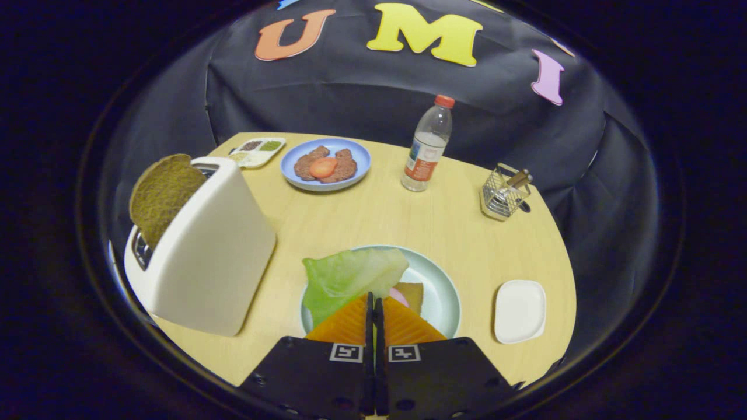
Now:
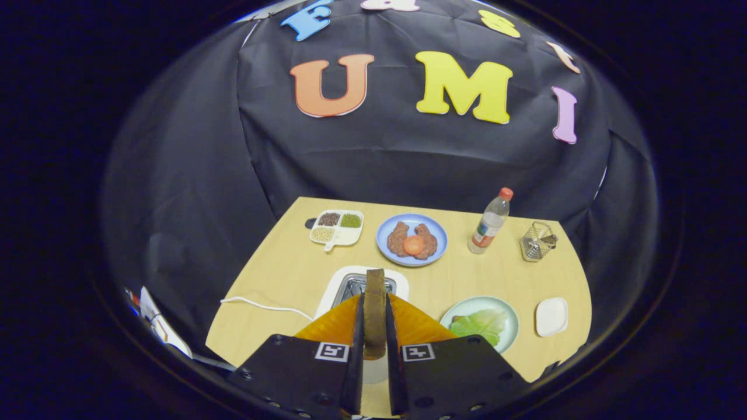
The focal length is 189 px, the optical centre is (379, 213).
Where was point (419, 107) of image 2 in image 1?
[370, 45]
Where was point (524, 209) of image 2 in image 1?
[495, 167]
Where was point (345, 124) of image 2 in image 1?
[294, 64]
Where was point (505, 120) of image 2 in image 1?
[471, 63]
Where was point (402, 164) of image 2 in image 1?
[345, 97]
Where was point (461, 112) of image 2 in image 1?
[417, 50]
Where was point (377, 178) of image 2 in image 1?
[317, 113]
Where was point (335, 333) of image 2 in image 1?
on the gripper
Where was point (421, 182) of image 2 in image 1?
[365, 117]
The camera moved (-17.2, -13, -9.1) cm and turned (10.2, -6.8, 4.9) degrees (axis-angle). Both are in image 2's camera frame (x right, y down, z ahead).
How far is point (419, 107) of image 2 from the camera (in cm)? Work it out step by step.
In image 1: (370, 45)
Lens distortion: too large to triangulate
Estimated depth ≈ 54.4 cm
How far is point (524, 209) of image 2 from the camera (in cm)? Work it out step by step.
In image 1: (495, 167)
Lens distortion: too large to triangulate
Estimated depth ≈ 72.6 cm
